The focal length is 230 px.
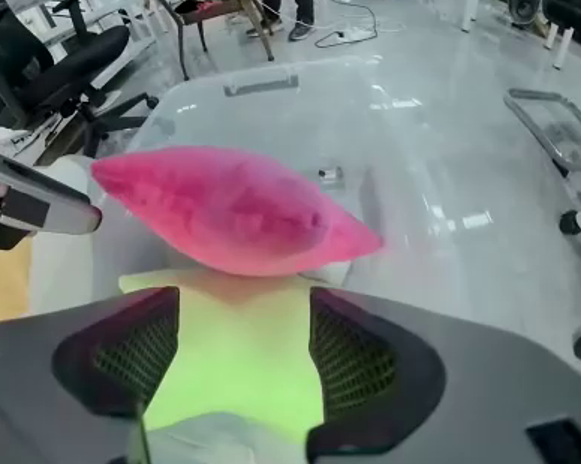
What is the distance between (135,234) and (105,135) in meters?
0.770

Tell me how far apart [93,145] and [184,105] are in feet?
1.931

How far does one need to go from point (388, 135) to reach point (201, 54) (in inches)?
67.30

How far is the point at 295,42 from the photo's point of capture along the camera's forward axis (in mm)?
1113

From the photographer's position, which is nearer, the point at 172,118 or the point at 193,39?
the point at 172,118

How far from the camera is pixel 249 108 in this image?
46.6 cm

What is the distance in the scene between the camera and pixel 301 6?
1.014m

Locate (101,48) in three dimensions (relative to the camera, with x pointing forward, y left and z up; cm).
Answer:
(39.8, 58.6, 54.8)

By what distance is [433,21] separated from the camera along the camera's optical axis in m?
1.157

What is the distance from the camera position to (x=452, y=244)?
7.87 inches

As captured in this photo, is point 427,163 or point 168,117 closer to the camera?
point 168,117

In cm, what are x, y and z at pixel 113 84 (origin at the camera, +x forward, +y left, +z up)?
(131.1, 153.8, 122.5)

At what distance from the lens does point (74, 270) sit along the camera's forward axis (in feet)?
0.933

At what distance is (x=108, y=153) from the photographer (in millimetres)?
777

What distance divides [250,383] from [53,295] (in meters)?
0.345

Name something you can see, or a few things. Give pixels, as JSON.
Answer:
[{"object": "lime pillow", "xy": [228, 350]}, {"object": "pink pillow", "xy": [228, 210]}]

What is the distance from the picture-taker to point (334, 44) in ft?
3.399

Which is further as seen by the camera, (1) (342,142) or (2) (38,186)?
(1) (342,142)
